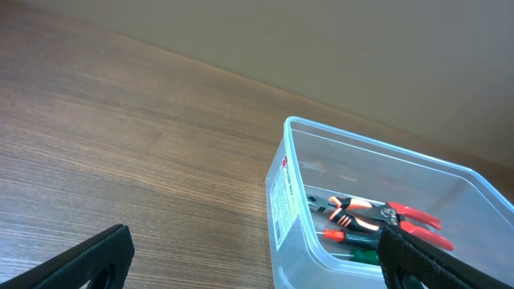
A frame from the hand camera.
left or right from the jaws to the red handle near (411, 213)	right
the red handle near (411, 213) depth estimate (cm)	39.2
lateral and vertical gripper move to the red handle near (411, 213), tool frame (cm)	right 23.3, down 19.3
